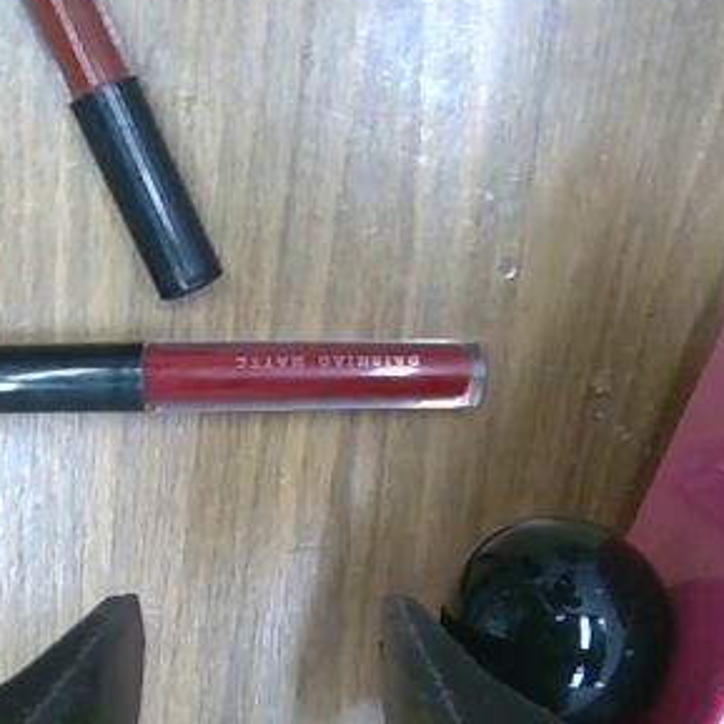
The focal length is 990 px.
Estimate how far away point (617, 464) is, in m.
0.21
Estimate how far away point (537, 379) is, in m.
0.20
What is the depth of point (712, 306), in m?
0.20
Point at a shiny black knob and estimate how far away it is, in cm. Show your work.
Location: (562, 610)
Endpoints: (475, 555), (666, 675)
Apparent size = √((666 - 475)² + (675 - 555)²) = 226 px
Real size ≈ 2.8 cm
Depth = focal length · real size / apparent size = 990 · 2.8 / 226 = 12.3 cm
